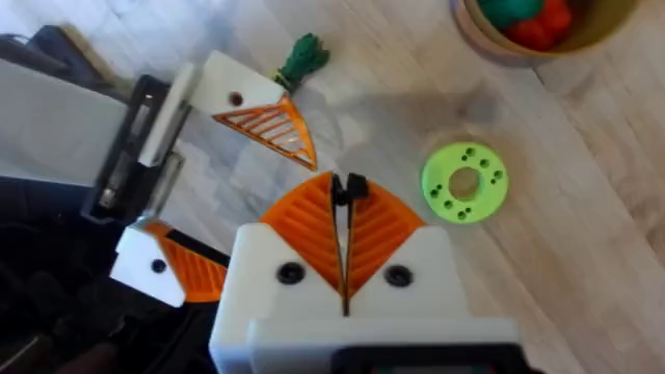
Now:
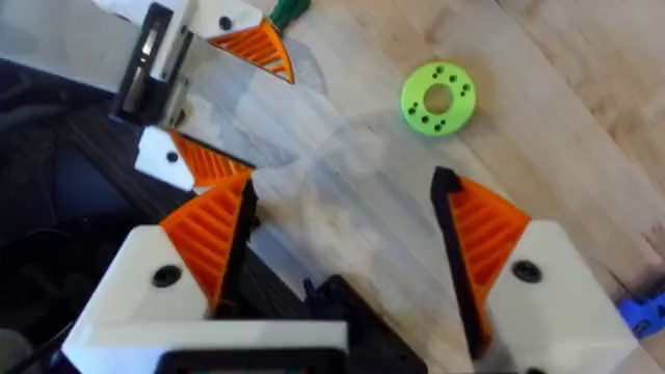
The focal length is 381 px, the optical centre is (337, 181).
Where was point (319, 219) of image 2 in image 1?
hidden
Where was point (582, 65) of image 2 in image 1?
[626, 161]
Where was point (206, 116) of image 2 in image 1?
[197, 170]
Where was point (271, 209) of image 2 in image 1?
hidden
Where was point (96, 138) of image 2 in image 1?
hidden
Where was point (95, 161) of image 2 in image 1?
hidden
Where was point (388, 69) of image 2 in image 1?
[410, 140]
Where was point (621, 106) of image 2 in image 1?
[664, 210]
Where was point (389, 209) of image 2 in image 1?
hidden
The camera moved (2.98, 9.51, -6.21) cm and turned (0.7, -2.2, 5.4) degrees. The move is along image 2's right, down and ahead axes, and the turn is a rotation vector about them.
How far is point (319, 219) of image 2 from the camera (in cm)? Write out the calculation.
Same point in image 1: hidden, so can't triangulate
Depth by eye ≈ 52.3 cm
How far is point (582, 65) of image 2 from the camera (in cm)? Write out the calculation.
Same point in image 1: (626, 161)
Lens distortion: small
Corrected for the turn = (626, 161) rotated by (-0.7, 2.2, -5.4) degrees = (646, 137)
Shift in y = 137 − 65 = 72 px
Pixels from centre = 137 − 181 = -44 px
Depth = (focal length × move down − pixels from centre × move ahead) ÷ shift = (381 × 9.51 − (-44) × (-6.21)) ÷ 72 = (3623.31 − 273.24) ÷ 72 = 3350.07 ÷ 72 = 46.5 cm
